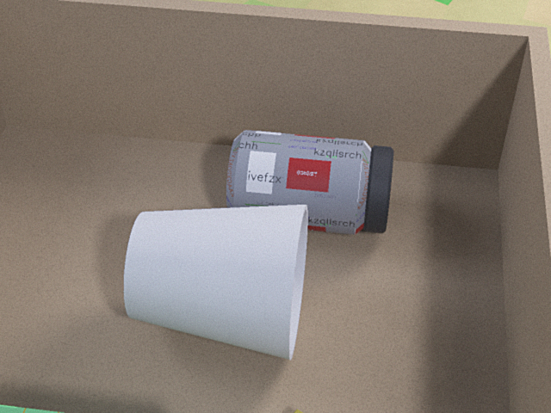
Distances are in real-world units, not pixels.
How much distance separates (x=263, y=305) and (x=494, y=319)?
0.17 metres

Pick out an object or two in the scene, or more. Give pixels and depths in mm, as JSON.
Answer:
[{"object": "cup", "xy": [220, 274], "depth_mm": 508}]

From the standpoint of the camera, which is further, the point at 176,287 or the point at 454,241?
the point at 454,241

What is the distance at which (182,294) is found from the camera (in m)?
0.52

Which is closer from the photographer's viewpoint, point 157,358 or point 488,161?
point 157,358

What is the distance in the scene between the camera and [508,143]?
2.110 feet

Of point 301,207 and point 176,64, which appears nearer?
point 301,207

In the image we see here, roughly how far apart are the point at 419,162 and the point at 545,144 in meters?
0.17

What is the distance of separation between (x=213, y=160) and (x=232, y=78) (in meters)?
0.07

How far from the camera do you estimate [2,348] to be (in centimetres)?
56.6

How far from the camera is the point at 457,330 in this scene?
0.58 meters

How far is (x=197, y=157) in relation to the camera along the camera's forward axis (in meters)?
0.69

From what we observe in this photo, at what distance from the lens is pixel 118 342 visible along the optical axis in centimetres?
56.9

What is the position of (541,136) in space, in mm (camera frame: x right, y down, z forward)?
(152, -40, 528)

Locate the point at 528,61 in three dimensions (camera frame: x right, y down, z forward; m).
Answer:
(0.161, -0.093, 0.592)

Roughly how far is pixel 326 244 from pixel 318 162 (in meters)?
0.06

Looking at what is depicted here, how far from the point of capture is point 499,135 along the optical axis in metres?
0.66

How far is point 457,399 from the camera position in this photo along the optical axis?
540 millimetres
